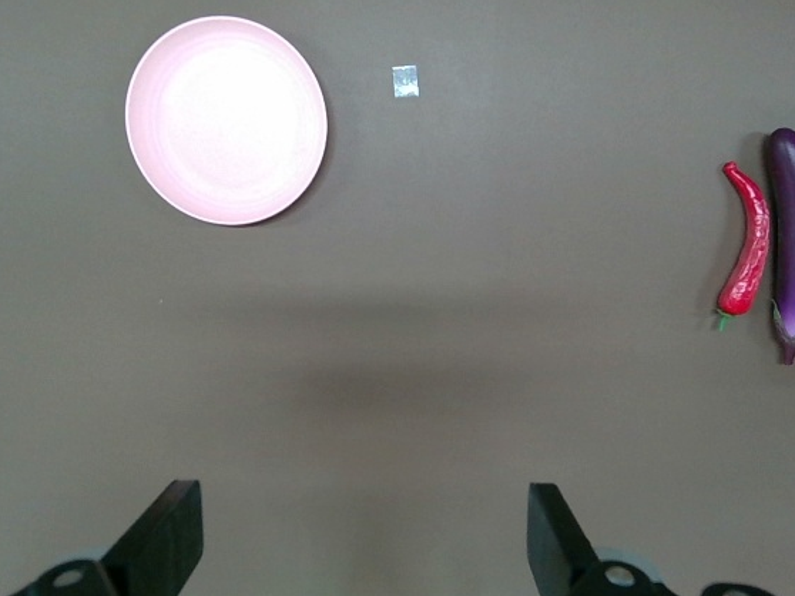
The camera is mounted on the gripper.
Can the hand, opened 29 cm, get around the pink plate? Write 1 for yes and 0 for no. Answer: 1
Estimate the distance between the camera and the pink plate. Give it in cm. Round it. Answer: Depth: 55 cm.
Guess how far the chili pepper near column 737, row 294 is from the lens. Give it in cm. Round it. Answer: Roughly 57 cm.
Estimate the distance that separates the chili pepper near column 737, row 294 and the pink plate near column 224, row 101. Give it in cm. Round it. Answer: Looks like 56 cm.
